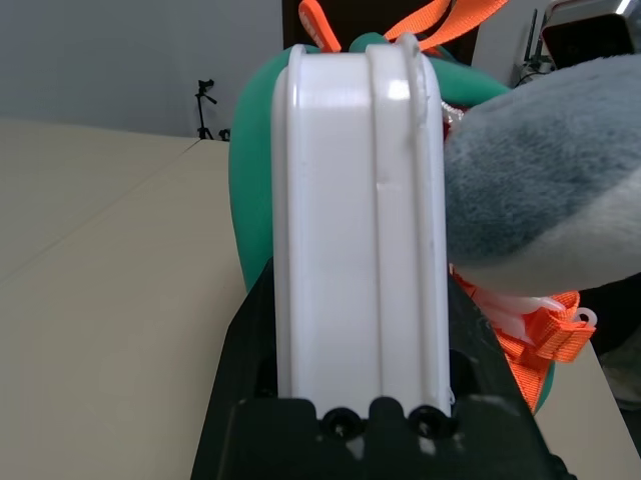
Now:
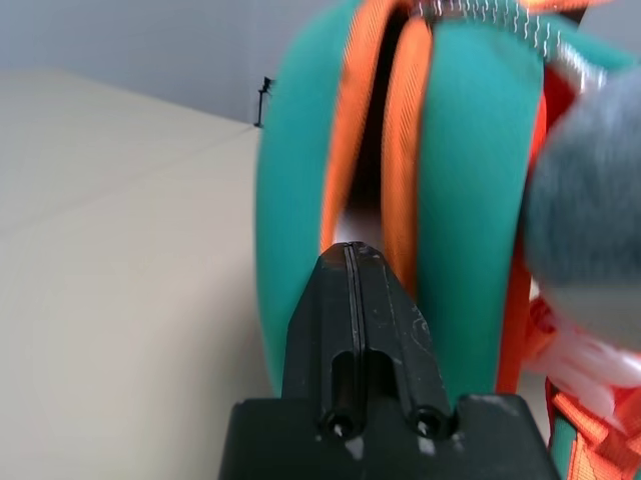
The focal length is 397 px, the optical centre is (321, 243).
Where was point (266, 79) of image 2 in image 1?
[201, 82]
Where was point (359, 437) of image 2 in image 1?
on the gripper
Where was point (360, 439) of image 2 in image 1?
on the gripper
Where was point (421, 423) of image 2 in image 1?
on the gripper
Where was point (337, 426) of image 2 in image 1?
on the gripper
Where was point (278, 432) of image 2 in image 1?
on the gripper
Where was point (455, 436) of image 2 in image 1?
on the gripper
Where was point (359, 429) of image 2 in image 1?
on the gripper
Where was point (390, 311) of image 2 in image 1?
on the gripper
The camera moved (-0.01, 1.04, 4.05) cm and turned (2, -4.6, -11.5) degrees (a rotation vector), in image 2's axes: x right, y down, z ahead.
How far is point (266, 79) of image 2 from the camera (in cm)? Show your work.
Same point in image 1: (201, 82)
Lens distortion: small
Without the rotation = (201, 82) rotated by (-2, 4.6, 11.5) degrees = (268, 84)
Shift in y = 84 − 79 = 5 px, too small to triangulate
Depth ≈ 235.2 cm
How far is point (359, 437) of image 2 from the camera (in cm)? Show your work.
Same point in image 1: it moves with the camera, so can't triangulate
Depth ≈ 6.0 cm
